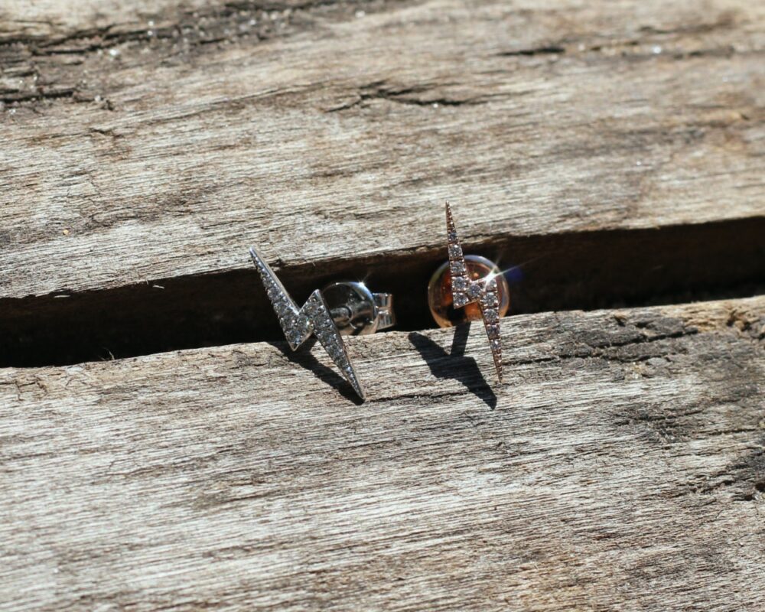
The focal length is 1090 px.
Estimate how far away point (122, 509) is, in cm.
6.6
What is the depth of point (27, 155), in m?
0.075
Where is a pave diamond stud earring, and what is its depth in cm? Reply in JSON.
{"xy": [469, 292], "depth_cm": 7.2}
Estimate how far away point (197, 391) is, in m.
0.070
